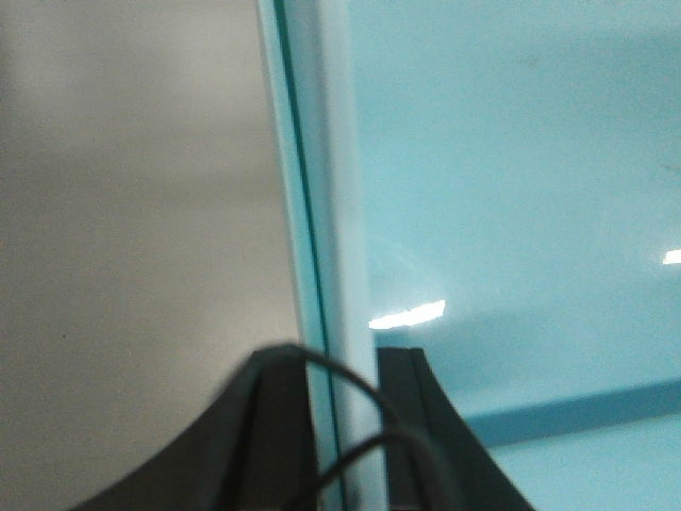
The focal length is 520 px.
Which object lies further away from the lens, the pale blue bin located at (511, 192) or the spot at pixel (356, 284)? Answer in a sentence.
Of the two, the pale blue bin located at (511, 192) and the spot at pixel (356, 284), the farther is the pale blue bin located at (511, 192).
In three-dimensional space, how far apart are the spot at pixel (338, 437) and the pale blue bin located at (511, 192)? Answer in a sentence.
From the spot at pixel (338, 437) to the pale blue bin located at (511, 192) it is 0.113 metres.
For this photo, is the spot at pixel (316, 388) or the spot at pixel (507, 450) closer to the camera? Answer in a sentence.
Between the spot at pixel (316, 388) and the spot at pixel (507, 450), the lens is nearest to the spot at pixel (316, 388).
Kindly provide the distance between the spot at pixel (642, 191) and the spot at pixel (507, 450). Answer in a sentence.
The actual distance between the spot at pixel (642, 191) and the spot at pixel (507, 450) is close to 0.103 metres.
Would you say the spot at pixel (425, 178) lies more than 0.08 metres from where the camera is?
yes
